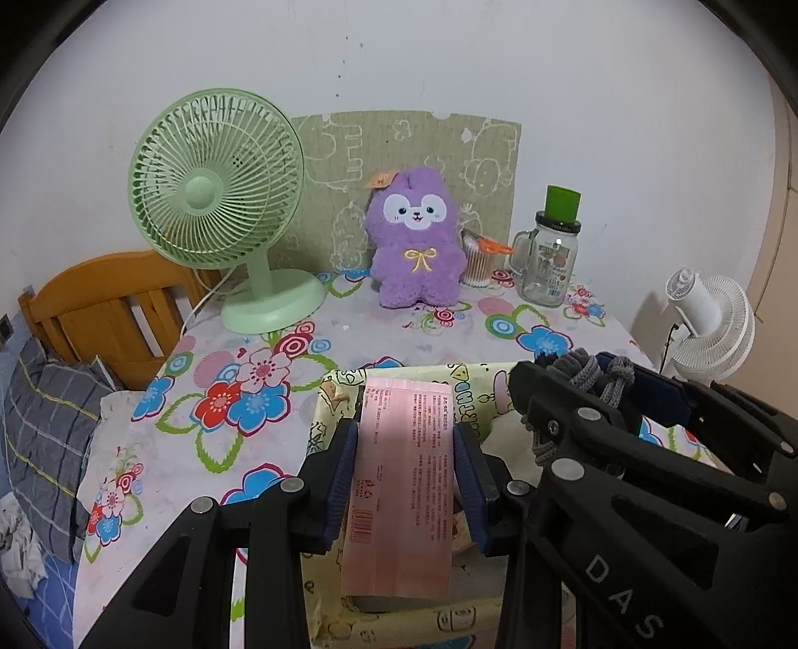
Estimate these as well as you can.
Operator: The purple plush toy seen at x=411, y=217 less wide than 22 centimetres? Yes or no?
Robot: Yes.
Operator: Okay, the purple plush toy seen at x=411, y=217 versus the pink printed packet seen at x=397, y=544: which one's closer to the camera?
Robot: The pink printed packet.
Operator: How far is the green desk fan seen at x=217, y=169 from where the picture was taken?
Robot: 222 millimetres.
